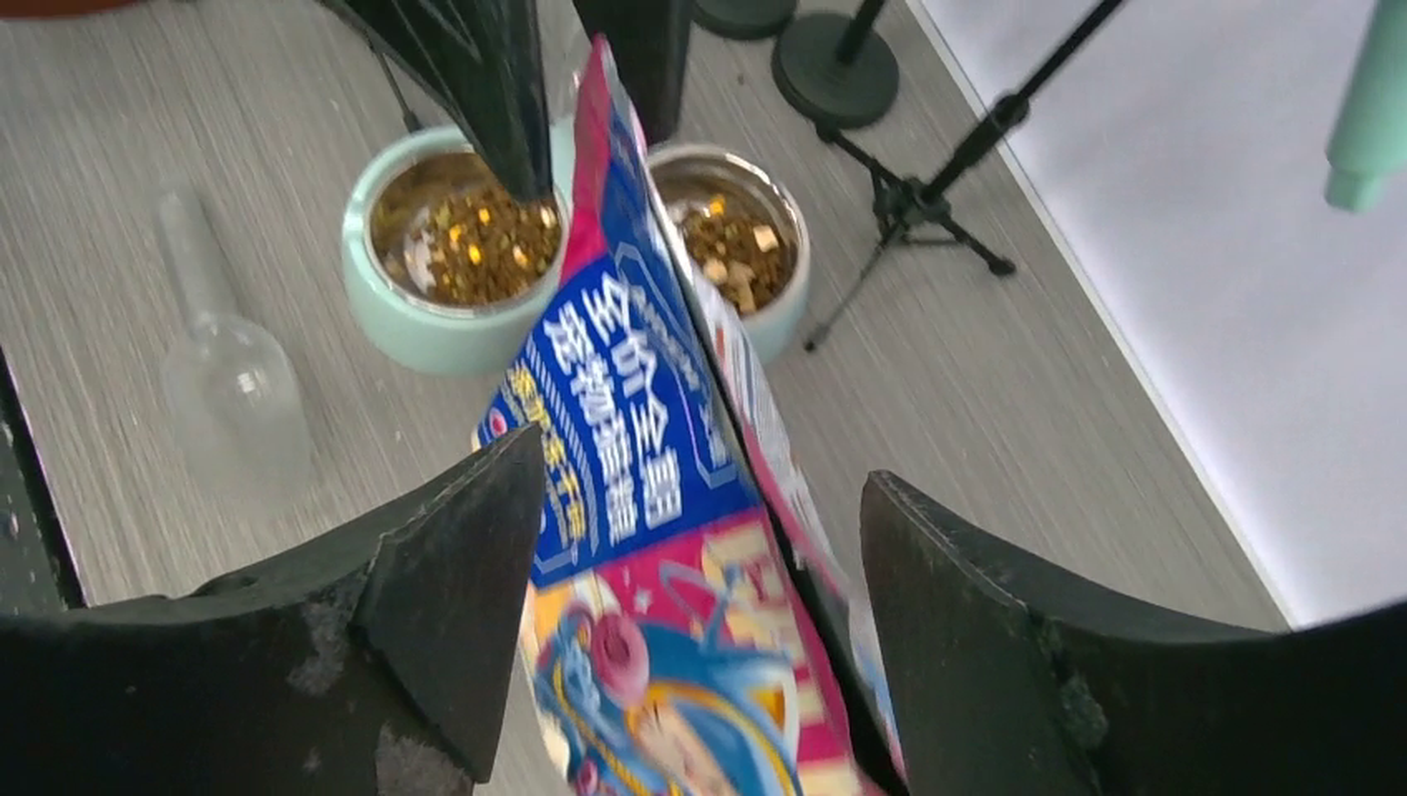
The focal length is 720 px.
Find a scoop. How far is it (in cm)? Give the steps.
Location: (226, 372)
Endpoints: (166, 358), (269, 334)
Span in pixels = √((269 - 166)² + (358 - 334)²) = 106 px
True span ≈ 5.8 cm
Distance from the camera = focal length × true span / span in pixels = 720 × 5.8 / 106 = 39.4 cm
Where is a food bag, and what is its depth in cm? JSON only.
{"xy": [686, 679], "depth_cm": 22.0}
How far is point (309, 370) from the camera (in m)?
0.437
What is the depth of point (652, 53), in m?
0.190
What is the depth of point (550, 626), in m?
0.284
